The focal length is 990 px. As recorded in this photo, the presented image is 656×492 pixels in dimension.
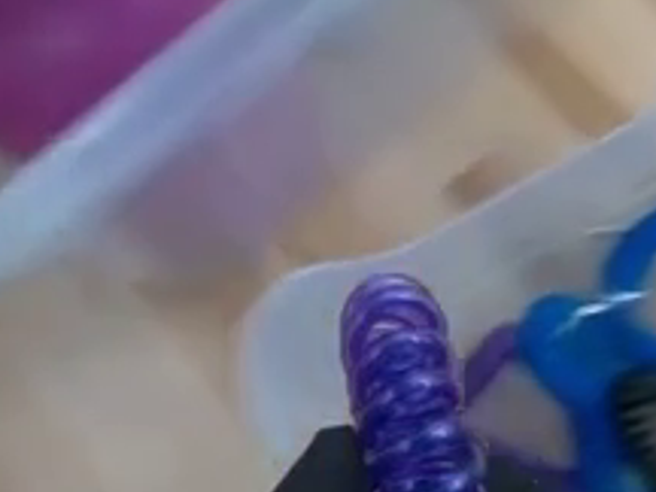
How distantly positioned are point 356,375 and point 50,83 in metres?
0.107

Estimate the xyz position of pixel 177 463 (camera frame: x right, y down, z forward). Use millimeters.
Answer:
(-46, 67, 298)

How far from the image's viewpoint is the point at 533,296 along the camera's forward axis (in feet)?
0.947

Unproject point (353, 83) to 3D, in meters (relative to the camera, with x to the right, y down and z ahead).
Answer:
(0.008, -0.050, 0.309)

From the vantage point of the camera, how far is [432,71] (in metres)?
0.310

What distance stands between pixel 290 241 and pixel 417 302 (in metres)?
0.203

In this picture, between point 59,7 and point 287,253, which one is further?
point 287,253

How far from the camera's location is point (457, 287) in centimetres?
29.3

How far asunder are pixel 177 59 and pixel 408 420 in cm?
8.9

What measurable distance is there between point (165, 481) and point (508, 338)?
0.112 m

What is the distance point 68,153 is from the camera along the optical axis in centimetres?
16.1

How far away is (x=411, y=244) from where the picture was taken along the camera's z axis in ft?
0.974

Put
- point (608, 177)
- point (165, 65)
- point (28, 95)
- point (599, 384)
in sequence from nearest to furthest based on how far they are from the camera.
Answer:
1. point (165, 65)
2. point (28, 95)
3. point (599, 384)
4. point (608, 177)

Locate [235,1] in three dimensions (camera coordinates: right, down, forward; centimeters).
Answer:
(-1.5, -3.9, 16.2)

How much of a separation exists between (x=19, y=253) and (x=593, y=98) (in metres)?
0.197

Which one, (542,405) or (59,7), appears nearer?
(59,7)

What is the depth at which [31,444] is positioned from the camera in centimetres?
30.7

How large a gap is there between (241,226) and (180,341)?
1.79 inches

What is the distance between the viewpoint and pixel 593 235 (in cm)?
28.9

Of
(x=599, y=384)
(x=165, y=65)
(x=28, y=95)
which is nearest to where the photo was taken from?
(x=165, y=65)

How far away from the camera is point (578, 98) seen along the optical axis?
0.991 ft

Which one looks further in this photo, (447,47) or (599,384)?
(447,47)

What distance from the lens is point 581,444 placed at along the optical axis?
26.0 centimetres
